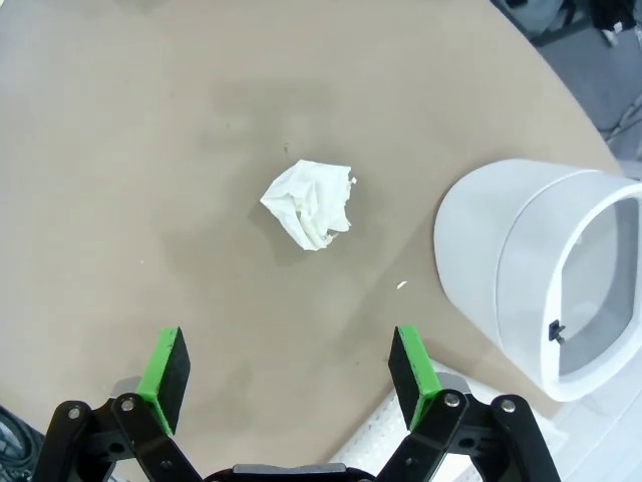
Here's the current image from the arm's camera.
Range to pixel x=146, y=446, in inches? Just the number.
3.0
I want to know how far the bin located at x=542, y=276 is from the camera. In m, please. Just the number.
0.156
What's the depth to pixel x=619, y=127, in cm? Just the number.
128.3
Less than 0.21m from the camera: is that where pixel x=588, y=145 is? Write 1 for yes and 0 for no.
0
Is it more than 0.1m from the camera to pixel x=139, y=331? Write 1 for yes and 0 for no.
1
